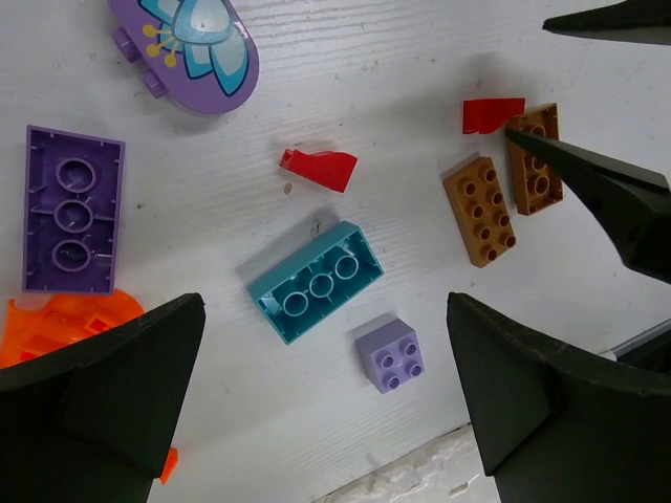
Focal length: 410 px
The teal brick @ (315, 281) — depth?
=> ~21.3 centimetres.
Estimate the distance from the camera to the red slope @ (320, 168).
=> ~20.0 centimetres.
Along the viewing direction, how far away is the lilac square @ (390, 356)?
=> ~23.7 centimetres.
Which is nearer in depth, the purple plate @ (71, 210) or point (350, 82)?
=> The purple plate @ (71, 210).
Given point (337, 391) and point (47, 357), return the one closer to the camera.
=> Point (47, 357).
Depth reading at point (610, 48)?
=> ~27.0 centimetres.
